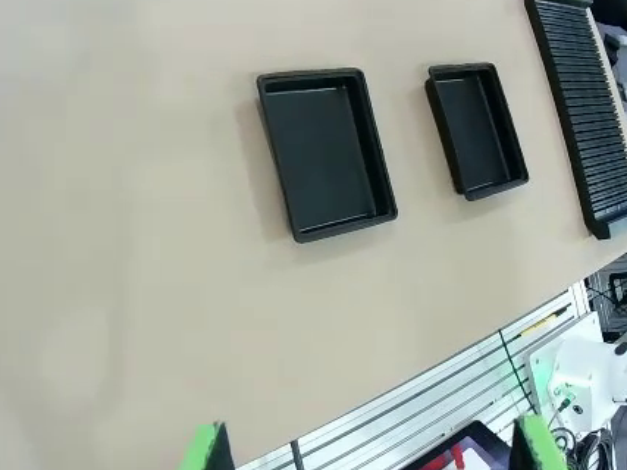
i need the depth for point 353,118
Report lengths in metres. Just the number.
0.639
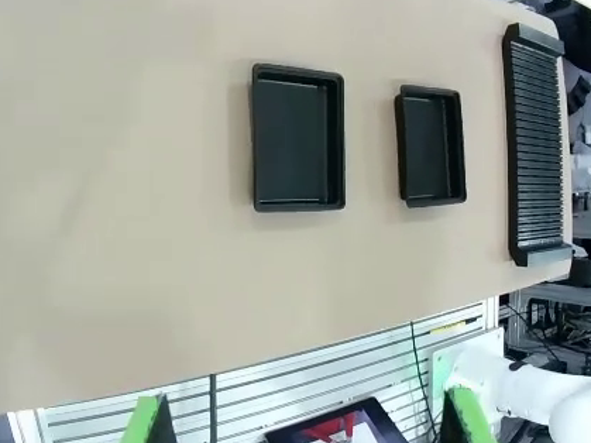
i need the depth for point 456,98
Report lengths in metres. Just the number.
0.813
